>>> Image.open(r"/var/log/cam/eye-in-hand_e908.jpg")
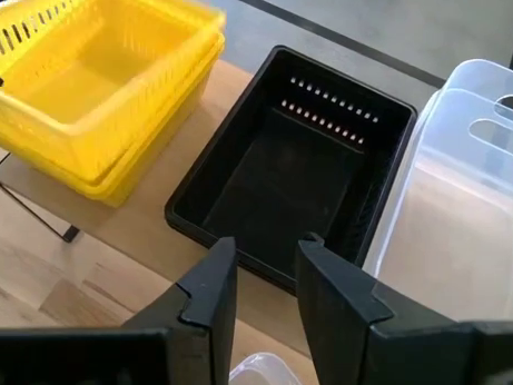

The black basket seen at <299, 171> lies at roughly 28.8 cm from the camera.
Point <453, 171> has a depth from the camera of 31.3 cm.
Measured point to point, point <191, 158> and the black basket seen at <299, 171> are 8.8 cm apart.
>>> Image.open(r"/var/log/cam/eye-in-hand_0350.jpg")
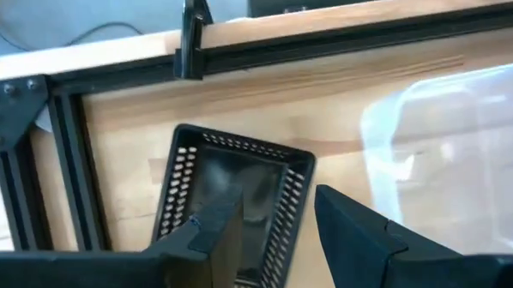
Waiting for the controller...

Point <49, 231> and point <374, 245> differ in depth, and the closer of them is point <374, 245>.
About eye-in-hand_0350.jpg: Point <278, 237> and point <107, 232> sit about 16.6 cm from each other.
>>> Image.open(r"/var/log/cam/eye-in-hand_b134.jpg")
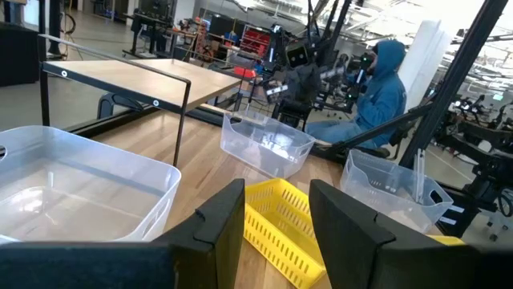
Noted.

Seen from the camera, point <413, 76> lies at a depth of 328.1 cm.
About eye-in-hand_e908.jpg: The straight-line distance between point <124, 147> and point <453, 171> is 26.4 cm.
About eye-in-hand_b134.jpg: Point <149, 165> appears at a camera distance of 31.9 cm.
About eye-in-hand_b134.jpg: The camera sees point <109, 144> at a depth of 49.1 cm.
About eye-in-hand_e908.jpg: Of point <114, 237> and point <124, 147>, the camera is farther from point <114, 237>.
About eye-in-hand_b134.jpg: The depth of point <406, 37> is 344.7 cm.
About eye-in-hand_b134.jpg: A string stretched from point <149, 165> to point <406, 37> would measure 406.5 cm.
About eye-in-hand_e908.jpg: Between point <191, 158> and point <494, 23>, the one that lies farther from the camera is point <494, 23>.
